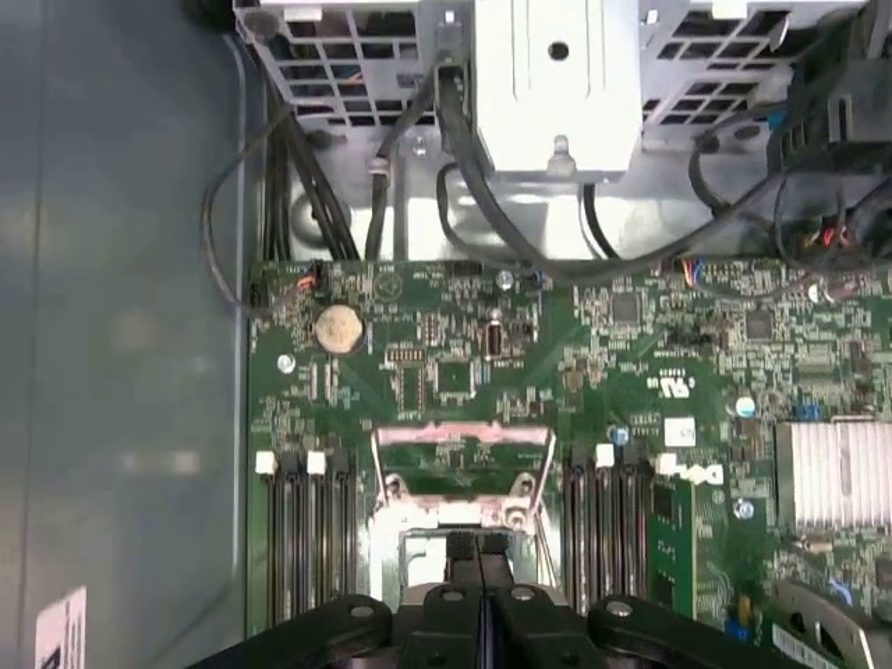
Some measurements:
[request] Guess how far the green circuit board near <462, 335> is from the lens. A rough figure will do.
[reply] The scene depth at the green circuit board near <462, 335> is 9 inches.
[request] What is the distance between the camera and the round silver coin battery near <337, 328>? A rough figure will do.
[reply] From the viewpoint of this photo, the round silver coin battery near <337, 328> is 9 inches away.
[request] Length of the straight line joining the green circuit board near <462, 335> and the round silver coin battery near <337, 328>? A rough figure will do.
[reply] Between the green circuit board near <462, 335> and the round silver coin battery near <337, 328>, the distance is 2 inches.
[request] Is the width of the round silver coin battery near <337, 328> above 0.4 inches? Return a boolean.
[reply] True
